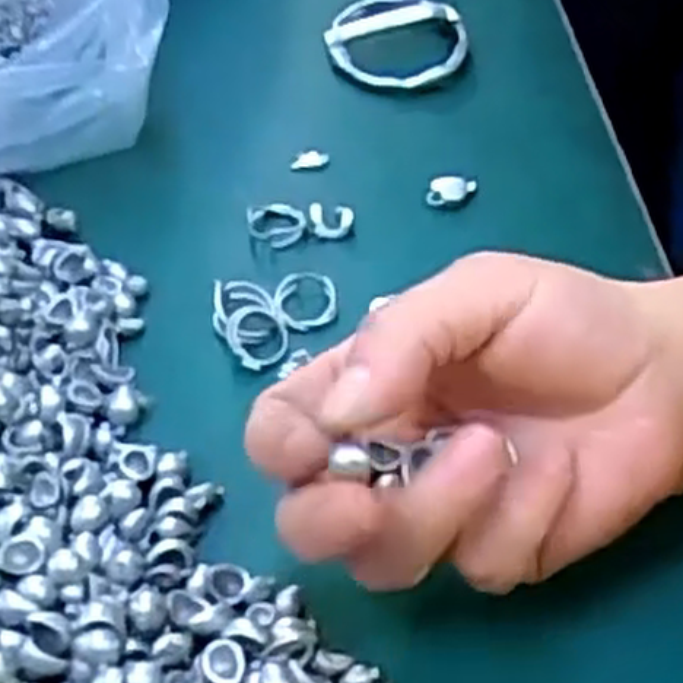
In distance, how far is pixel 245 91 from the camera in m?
0.464

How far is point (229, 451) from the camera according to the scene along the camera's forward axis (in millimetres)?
352

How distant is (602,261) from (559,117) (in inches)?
3.56

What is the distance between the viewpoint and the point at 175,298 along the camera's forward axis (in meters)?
0.391

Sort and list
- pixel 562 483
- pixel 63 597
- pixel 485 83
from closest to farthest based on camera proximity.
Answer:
pixel 562 483, pixel 63 597, pixel 485 83

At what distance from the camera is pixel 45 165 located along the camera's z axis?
42.3 cm

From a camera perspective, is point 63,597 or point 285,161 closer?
point 63,597

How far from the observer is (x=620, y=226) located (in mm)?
399

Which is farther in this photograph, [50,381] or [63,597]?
[50,381]

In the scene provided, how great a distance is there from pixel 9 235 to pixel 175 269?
56 millimetres

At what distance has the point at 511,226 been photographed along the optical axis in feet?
1.334

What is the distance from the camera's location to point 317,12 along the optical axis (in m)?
0.497

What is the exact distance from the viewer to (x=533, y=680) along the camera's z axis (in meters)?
0.287

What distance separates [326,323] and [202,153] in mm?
108

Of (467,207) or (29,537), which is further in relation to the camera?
(467,207)

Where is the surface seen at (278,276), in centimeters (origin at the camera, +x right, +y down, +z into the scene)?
(-2.2, -2.3, 39.9)

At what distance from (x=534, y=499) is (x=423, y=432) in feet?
0.118

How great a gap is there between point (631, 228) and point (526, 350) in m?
0.152

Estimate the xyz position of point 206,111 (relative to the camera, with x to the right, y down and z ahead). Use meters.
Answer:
(-0.053, -0.093, 0.458)

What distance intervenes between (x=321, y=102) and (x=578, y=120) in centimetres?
10.6

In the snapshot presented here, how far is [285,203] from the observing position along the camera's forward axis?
0.415m

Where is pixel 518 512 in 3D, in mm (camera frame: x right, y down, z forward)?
(42, 41, 264)

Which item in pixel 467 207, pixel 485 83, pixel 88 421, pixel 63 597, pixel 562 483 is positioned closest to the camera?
pixel 562 483
